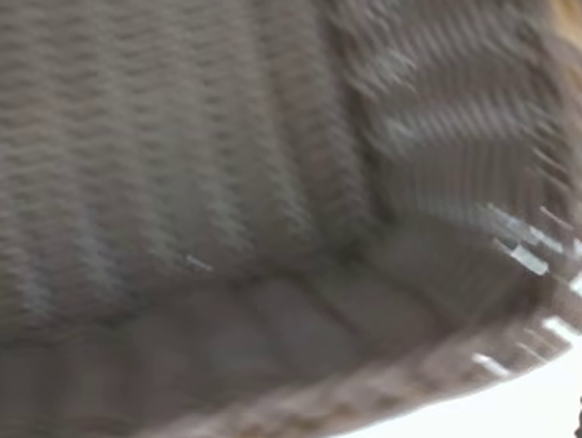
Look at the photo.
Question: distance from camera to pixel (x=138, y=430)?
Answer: 21.0 cm

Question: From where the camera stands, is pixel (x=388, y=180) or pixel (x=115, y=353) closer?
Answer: pixel (x=115, y=353)

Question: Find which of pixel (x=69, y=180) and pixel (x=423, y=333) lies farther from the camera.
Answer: pixel (x=69, y=180)

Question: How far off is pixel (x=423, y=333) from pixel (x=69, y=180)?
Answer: 11.9 cm

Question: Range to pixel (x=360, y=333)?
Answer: 23.7 cm

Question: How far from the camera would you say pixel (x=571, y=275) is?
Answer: 21.9 cm

